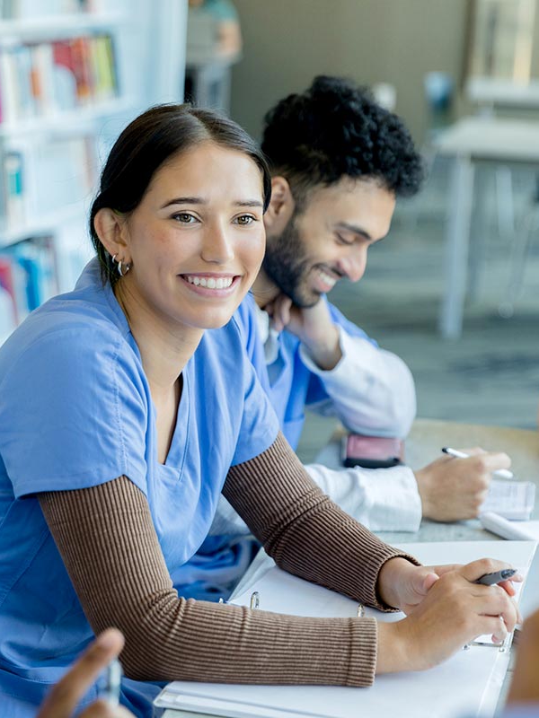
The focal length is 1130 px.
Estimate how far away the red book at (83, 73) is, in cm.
475.8
